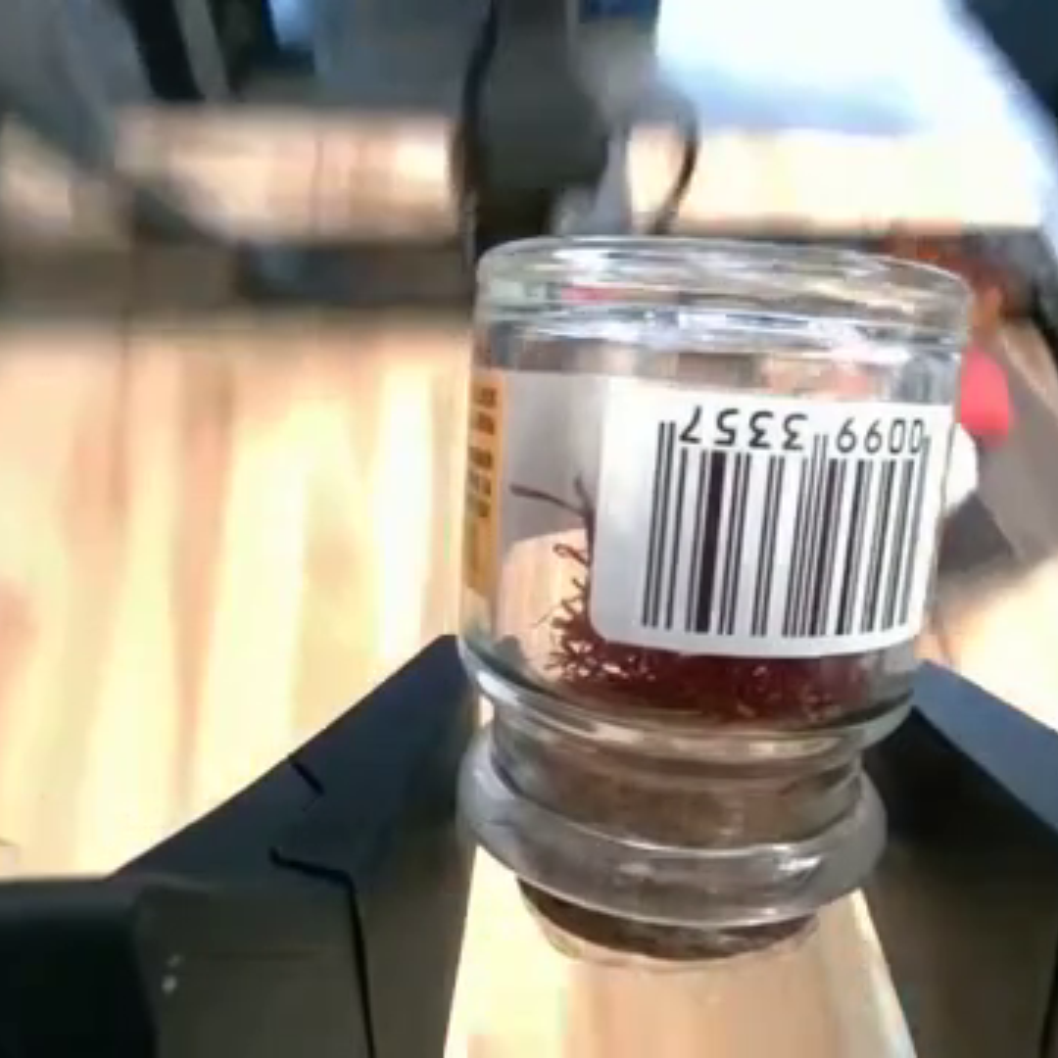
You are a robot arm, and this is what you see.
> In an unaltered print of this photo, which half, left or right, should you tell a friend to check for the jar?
right
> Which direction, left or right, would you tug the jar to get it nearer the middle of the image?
left
